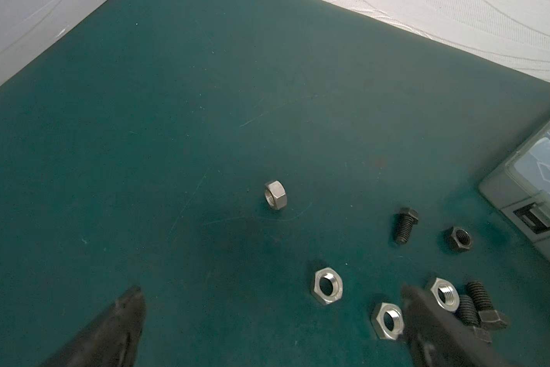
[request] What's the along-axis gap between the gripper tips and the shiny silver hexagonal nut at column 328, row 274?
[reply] 4 in.
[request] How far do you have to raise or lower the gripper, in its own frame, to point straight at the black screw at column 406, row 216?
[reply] Down by 3 in.
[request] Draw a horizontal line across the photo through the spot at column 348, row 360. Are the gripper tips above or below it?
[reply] Above.
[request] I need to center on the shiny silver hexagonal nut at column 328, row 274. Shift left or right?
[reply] Right.
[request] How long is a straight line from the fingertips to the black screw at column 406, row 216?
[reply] 8 in.
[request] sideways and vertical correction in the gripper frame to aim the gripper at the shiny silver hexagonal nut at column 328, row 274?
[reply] Right by 2 in / down by 4 in.
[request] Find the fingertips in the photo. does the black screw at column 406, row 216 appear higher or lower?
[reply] Higher.
